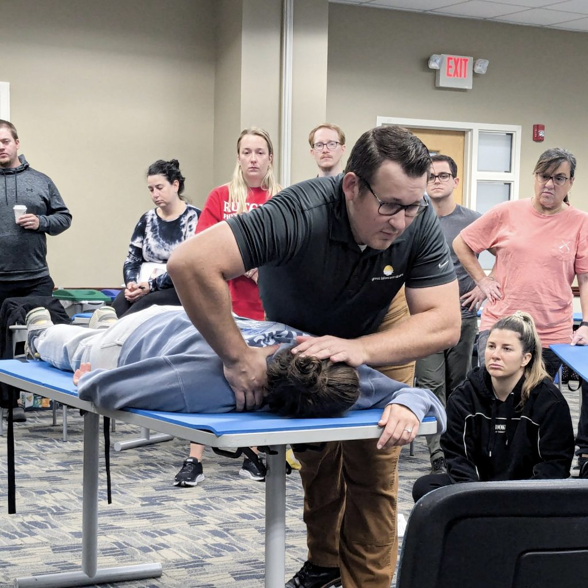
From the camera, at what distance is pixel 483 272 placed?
3410 millimetres

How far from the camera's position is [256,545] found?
2.61 metres

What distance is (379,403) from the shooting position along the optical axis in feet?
5.44

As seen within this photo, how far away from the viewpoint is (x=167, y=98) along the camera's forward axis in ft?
20.1

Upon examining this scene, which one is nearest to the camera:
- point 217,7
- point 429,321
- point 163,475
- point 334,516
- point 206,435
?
point 206,435

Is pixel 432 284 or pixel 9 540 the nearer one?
pixel 432 284

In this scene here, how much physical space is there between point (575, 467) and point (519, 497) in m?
3.38

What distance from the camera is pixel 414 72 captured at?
6918 mm

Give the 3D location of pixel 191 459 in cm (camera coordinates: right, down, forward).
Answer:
(-43, 69, 340)

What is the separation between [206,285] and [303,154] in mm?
4544

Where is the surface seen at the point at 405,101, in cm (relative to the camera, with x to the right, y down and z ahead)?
(95, -164, 692)

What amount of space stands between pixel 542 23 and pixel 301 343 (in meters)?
6.42

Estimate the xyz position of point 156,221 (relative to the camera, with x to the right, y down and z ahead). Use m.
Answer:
(-0.68, -0.35, 3.98)

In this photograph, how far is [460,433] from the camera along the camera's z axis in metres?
2.45

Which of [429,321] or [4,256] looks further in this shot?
[4,256]

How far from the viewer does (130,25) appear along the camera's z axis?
19.5ft

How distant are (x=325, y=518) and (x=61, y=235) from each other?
4289mm

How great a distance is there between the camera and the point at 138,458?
3807 millimetres

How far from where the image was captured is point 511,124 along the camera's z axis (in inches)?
287

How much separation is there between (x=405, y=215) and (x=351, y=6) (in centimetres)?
550

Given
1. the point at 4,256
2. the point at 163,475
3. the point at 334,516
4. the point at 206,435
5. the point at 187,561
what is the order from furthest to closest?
the point at 4,256 > the point at 163,475 > the point at 187,561 > the point at 334,516 > the point at 206,435

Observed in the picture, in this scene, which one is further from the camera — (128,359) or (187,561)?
(187,561)

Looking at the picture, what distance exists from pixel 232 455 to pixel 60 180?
4.79m
